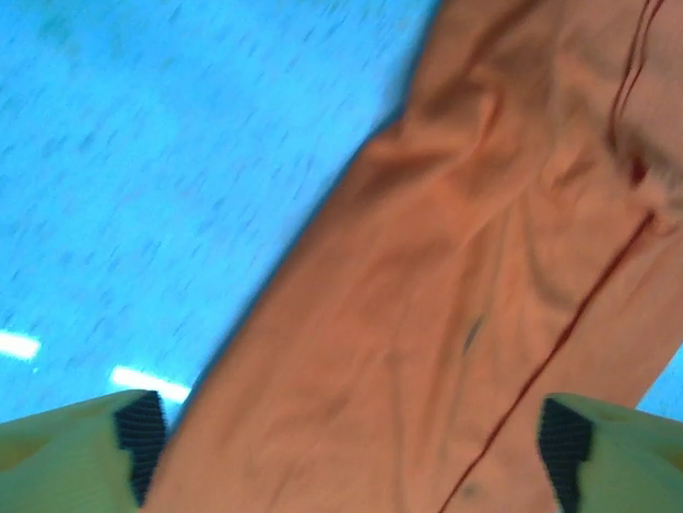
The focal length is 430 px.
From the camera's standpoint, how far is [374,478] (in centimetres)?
24.8

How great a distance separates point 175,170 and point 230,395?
0.359ft

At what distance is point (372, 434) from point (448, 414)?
0.047 m

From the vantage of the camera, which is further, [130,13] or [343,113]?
[343,113]

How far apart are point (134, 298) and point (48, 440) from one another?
0.120m

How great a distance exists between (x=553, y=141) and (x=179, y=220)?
0.183 m

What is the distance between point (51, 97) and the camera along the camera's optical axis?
0.152 m

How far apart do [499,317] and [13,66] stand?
0.800 ft

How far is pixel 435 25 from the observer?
0.592 feet

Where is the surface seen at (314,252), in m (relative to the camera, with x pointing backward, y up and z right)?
(-0.197, 0.002, -0.013)

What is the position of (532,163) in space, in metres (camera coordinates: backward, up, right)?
(-0.213, 0.047, 0.096)

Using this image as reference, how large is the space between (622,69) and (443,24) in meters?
0.102

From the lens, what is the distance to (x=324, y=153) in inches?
7.26

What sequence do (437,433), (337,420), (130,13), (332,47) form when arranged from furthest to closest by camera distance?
(437,433) > (337,420) > (332,47) > (130,13)

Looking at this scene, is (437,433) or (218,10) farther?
(437,433)

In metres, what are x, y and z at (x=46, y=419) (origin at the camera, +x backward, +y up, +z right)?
(-0.074, -0.029, -0.052)

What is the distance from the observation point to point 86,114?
15.7 centimetres

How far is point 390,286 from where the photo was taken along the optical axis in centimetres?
21.3

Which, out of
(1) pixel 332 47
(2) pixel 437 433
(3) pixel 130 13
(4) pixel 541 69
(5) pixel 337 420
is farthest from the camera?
(2) pixel 437 433

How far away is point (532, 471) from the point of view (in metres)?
0.284

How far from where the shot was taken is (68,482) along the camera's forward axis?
0.063m

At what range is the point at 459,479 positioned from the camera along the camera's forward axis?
0.877 feet

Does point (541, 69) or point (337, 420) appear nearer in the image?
point (541, 69)
